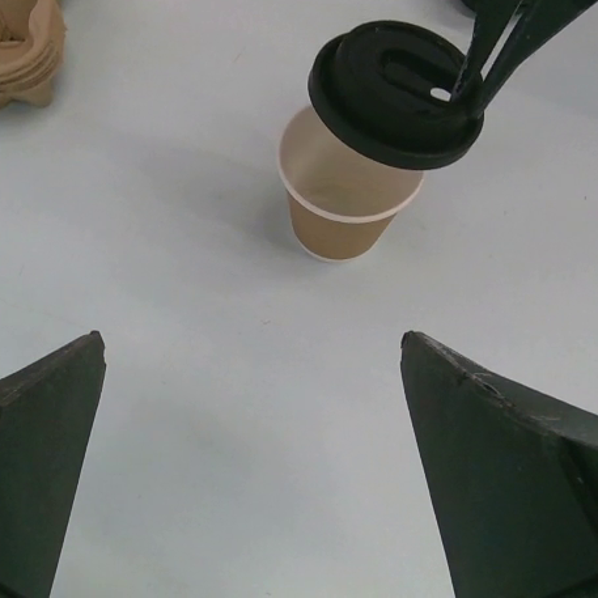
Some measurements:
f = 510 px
From the camera's view, is it false that the black lid at x=376, y=75 is to the left of the gripper? Answer: yes
If the image is read out row by row starting from the top, is the black lid at x=376, y=75 reached after the lidless tan paper cup at x=344, y=195? Answer: no
Which wording, farther from or closer to, turns 'the lidless tan paper cup at x=344, y=195 is ___ the lens than the black lid at x=376, y=75' into a correct statement? Answer: farther from
